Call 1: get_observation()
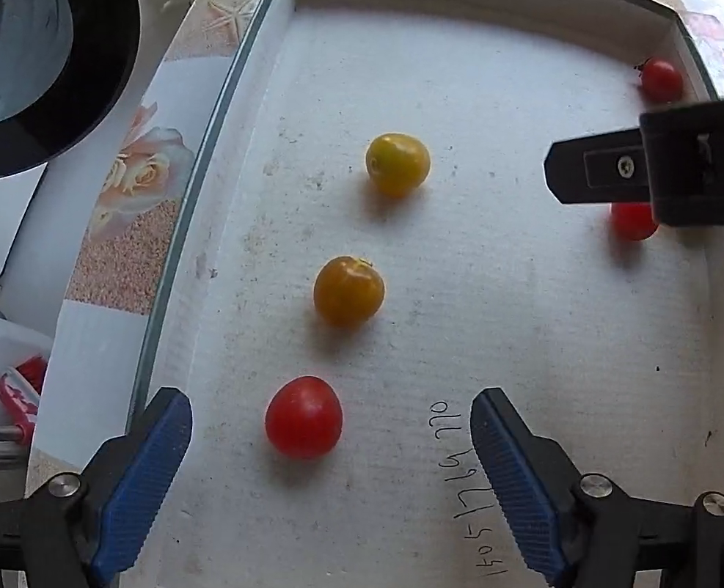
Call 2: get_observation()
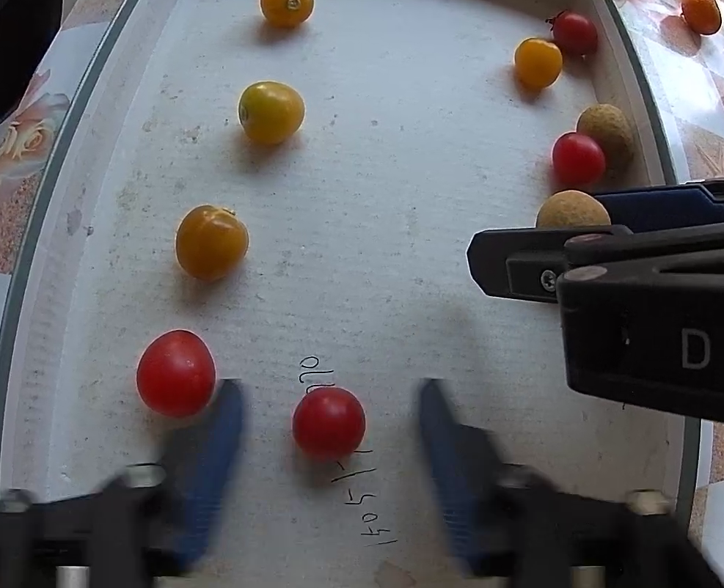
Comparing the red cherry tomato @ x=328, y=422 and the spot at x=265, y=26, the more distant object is the spot at x=265, y=26.
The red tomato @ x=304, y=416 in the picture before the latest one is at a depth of 12 centimetres.
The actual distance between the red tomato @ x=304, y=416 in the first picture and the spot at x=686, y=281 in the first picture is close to 16 centimetres.
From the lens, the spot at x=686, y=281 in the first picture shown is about 15 centimetres away.
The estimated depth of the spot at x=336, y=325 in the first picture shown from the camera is 15 centimetres.
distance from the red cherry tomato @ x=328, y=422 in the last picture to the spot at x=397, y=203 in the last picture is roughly 8 centimetres
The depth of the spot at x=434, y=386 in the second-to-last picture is 14 centimetres.
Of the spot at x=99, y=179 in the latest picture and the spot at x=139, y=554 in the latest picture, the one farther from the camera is the spot at x=99, y=179 in the latest picture.
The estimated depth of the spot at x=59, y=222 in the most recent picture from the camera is 11 centimetres.
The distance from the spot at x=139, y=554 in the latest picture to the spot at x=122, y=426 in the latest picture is 8 centimetres.
